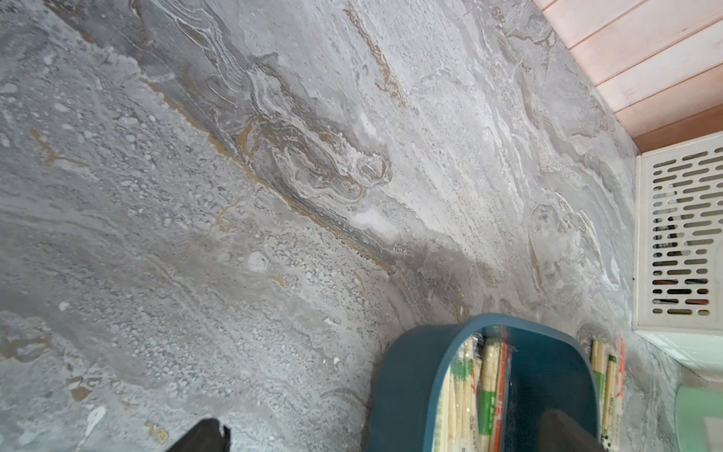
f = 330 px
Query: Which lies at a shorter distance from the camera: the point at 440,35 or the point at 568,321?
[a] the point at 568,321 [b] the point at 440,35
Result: [b]
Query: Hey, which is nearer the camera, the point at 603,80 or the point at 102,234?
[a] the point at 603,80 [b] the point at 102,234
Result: [b]
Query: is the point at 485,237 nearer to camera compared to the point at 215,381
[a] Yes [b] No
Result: [b]
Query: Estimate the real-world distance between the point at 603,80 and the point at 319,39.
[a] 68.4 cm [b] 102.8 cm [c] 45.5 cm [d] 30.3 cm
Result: [c]
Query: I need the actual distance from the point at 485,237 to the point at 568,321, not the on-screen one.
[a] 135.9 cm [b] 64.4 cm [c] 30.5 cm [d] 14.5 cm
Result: [d]
